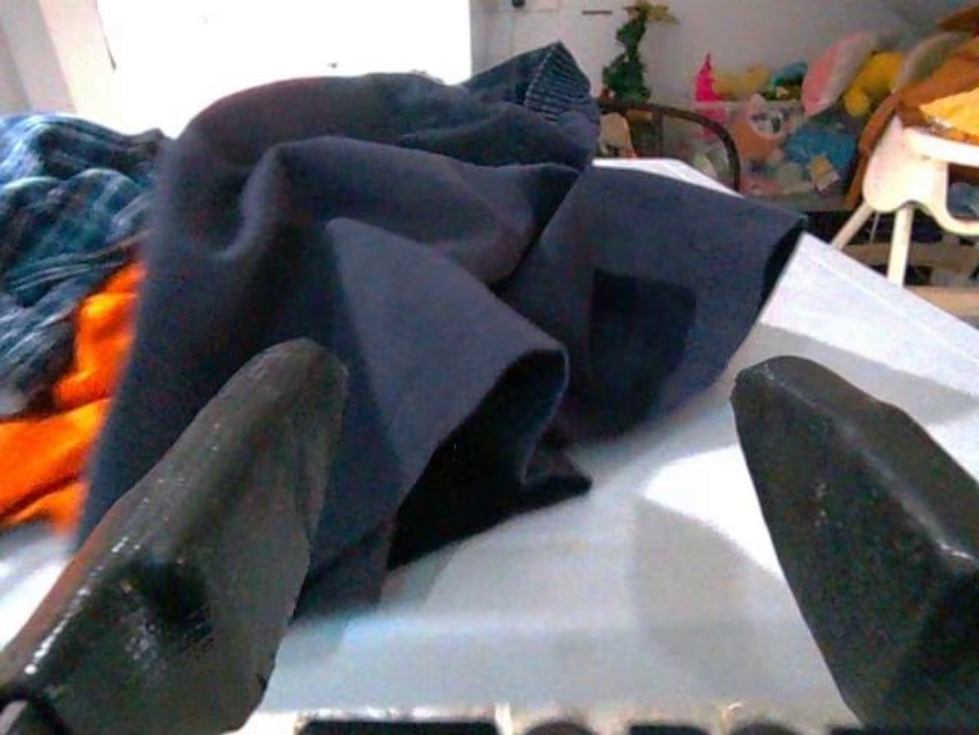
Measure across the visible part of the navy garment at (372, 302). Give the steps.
Actual span ≈ 18.5 cm
Endpoints: (147, 252), (714, 379)
Apparent span = √((714 − 147)² + (379 − 252)²) = 581 px
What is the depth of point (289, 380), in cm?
8.2
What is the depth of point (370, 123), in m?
0.286
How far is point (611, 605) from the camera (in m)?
0.162
